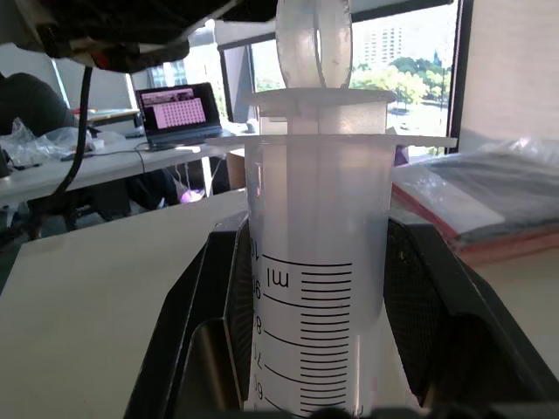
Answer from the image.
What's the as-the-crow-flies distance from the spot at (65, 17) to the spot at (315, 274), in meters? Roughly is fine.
Best guess: 0.13 meters.
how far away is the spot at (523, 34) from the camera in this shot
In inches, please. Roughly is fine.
It's roughly 30 inches from the lens.
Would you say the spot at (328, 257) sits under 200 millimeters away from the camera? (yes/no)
Yes.
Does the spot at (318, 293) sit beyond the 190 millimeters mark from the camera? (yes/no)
No.
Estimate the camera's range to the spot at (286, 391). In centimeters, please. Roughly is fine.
9 centimeters, roughly.
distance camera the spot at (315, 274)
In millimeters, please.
Looks like 80 millimeters.
